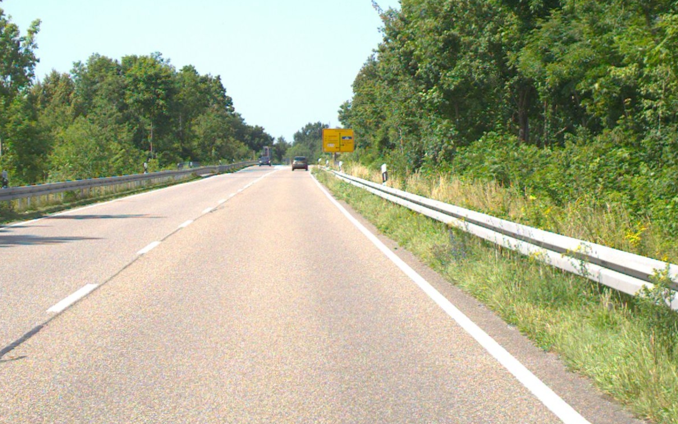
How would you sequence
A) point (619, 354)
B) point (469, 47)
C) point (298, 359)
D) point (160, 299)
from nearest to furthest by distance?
point (619, 354) < point (298, 359) < point (160, 299) < point (469, 47)

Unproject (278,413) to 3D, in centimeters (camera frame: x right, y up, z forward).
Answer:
(-36, -117, 1166)

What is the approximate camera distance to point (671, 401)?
1106 cm

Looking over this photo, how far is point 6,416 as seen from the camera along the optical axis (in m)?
11.4

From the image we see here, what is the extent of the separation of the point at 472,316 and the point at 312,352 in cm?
358

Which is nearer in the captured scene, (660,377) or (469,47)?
(660,377)

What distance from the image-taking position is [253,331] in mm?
16941

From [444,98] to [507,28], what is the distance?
429 inches

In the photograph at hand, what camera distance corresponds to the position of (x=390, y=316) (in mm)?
18525

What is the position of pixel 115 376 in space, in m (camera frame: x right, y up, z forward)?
(-1.52, -1.11, 13.47)

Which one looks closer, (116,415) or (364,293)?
(116,415)

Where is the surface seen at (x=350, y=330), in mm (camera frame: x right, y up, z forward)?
(93, -1011, 17041)

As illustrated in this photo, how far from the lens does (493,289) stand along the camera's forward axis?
20973mm

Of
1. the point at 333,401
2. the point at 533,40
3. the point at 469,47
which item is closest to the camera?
the point at 333,401

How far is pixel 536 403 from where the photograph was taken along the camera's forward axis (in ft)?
39.8

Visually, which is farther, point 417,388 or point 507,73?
point 507,73

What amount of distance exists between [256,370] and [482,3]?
49776mm

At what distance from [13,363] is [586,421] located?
4.78 meters

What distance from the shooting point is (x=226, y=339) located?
53.3ft

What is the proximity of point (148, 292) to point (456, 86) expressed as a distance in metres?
51.5

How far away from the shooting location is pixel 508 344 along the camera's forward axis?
1569 cm

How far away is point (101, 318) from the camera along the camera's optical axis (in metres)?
18.1

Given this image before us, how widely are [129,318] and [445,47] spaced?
53.4 m
